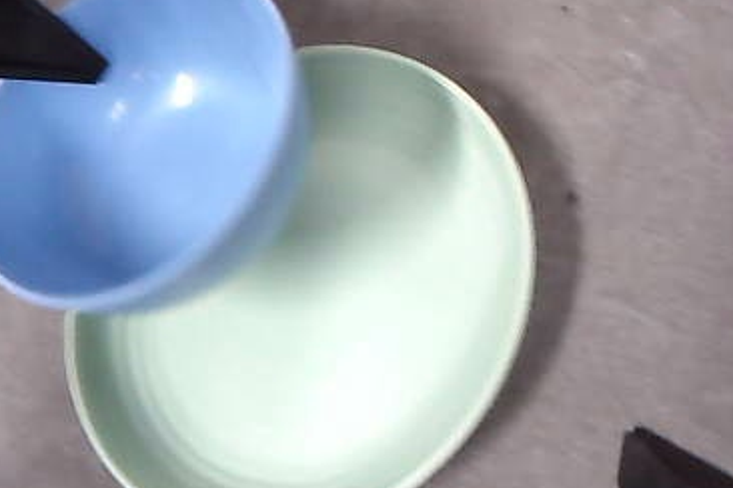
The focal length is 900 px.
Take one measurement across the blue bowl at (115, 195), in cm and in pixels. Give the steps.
Real size ≈ 13.4 cm
Opposite edges: (4, 286), (277, 13)
Size in the image = √((277 - 4)² + (286 - 13)²) = 386 px
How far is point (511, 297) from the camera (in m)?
0.31
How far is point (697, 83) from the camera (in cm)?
32.8
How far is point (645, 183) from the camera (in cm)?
32.4
